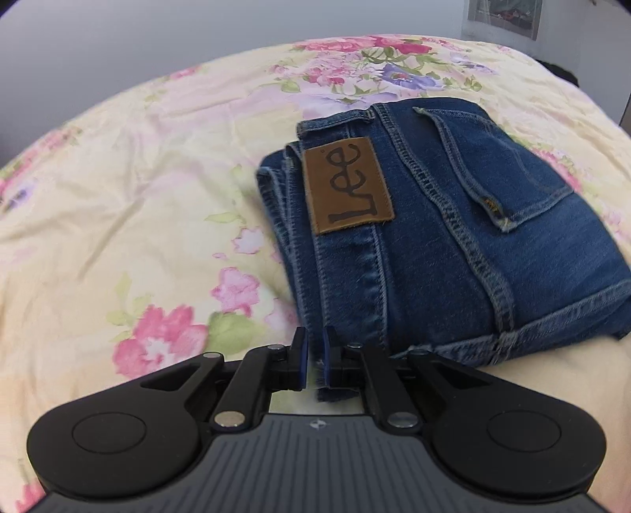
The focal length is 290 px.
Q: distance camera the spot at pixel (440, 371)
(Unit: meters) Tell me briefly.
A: The spot at pixel (440, 371) sits 0.087 meters from the camera.
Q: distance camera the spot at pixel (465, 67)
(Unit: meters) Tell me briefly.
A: The spot at pixel (465, 67) sits 0.397 meters from the camera.
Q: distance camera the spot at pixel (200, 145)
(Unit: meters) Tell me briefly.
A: The spot at pixel (200, 145) sits 0.290 meters from the camera.
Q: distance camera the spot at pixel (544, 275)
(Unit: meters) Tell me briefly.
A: The spot at pixel (544, 275) sits 0.134 meters from the camera.
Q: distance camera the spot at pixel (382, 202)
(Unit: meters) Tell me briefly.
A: The spot at pixel (382, 202) sits 0.185 meters from the camera.
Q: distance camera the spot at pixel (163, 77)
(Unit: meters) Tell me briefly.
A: The spot at pixel (163, 77) sits 0.488 meters from the camera.
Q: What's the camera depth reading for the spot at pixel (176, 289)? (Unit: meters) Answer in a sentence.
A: The photo places the spot at pixel (176, 289) at a depth of 0.196 meters.
